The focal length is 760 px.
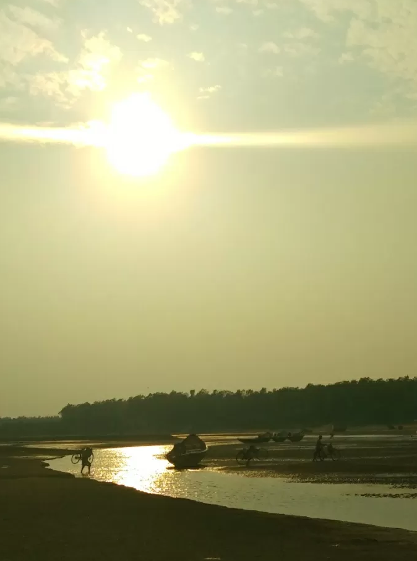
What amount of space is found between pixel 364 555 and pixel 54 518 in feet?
39.5

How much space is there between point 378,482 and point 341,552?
2325 cm

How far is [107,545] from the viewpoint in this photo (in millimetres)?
19822

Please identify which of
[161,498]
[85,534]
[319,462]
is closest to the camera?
[85,534]

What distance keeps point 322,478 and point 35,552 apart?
2797cm

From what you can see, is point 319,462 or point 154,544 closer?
point 154,544

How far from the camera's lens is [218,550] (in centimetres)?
1898

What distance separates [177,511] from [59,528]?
228 inches

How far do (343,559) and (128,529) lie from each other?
815 cm

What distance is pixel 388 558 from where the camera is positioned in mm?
17250

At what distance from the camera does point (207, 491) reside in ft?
127

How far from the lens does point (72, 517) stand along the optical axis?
86.2ft

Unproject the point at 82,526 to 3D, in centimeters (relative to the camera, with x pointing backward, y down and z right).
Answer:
(-2380, 768, -390)

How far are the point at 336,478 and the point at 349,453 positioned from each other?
84.3 feet

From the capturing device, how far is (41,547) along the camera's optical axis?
772 inches

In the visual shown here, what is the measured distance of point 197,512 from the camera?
27522 mm

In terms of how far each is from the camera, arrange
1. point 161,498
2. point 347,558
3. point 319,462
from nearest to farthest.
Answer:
point 347,558
point 161,498
point 319,462

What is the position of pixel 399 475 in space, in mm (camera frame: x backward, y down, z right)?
(-43428, 11325, 11048)

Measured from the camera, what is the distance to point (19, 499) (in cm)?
3254

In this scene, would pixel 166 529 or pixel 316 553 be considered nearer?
pixel 316 553

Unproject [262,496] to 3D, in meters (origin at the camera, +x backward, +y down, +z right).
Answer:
(-35.29, 10.10, 2.50)

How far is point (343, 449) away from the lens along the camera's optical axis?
74577mm

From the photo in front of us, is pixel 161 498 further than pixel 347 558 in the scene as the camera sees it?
Yes
